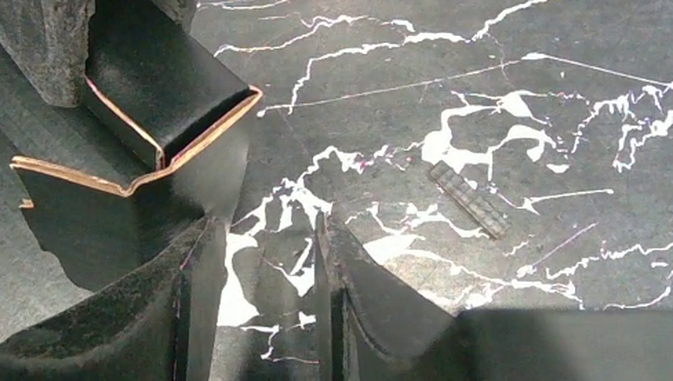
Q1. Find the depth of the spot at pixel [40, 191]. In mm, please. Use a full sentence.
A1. The distance from the camera to the spot at pixel [40, 191] is 117 mm.

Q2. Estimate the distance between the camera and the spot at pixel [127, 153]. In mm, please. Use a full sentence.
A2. The spot at pixel [127, 153] lies at roughly 120 mm from the camera.

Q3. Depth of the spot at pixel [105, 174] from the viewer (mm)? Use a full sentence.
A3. Measured from the camera, the spot at pixel [105, 174] is 120 mm away.

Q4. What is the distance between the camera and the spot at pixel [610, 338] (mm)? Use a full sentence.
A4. The spot at pixel [610, 338] lies at roughly 35 mm from the camera.

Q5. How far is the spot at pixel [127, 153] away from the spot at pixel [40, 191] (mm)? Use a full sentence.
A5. Going straight from the spot at pixel [127, 153] to the spot at pixel [40, 191] covers 19 mm.

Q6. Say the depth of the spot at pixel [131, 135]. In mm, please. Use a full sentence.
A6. The camera sees the spot at pixel [131, 135] at a depth of 114 mm.

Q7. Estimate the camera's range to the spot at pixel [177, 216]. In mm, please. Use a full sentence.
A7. The z-distance from the camera to the spot at pixel [177, 216] is 129 mm.

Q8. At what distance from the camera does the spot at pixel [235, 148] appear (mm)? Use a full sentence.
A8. By my estimate, the spot at pixel [235, 148] is 129 mm from the camera.

